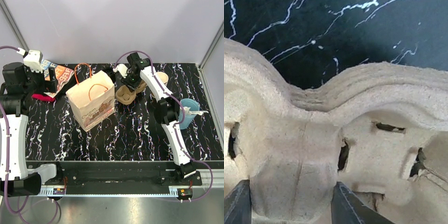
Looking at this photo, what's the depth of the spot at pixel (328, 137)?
Roughly 13.3 centimeters.
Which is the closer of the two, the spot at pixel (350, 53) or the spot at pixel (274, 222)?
The spot at pixel (274, 222).
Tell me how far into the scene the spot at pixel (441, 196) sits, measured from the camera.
Roughly 18.0 centimeters.
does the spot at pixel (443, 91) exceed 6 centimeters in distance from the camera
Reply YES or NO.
YES.
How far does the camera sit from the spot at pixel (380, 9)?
Roughly 19.1 centimeters.
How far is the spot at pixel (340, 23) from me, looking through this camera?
Roughly 18.8 centimeters.
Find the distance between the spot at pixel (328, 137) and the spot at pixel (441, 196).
Roughly 8.7 centimeters.
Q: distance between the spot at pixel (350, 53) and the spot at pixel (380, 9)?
Roughly 3.0 centimeters.
